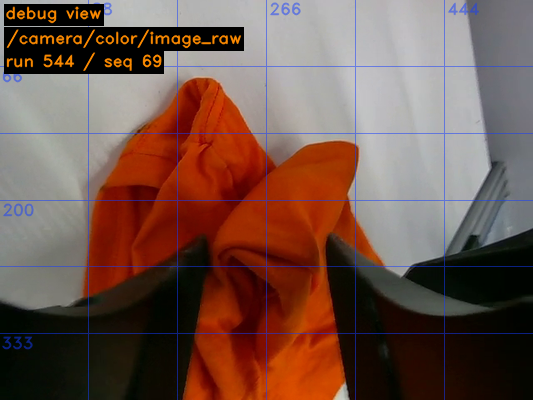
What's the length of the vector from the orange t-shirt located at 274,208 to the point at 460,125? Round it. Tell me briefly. Roughly 0.45 metres in a straight line.
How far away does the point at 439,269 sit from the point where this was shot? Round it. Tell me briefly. Somewhere near 0.17 metres.
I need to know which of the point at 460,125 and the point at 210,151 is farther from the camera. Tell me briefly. the point at 460,125
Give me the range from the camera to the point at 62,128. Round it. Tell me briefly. Somewhere near 0.15 metres.
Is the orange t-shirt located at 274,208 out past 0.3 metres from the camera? No
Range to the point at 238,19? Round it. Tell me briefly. Approximately 0.21 metres.
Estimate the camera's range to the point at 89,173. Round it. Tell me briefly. Somewhere near 0.16 metres.
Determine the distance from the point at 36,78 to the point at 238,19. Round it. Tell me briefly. Approximately 0.12 metres.
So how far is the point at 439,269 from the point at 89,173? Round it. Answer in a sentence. The distance is about 0.18 metres.
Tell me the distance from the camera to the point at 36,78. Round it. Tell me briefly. About 0.14 metres from the camera.
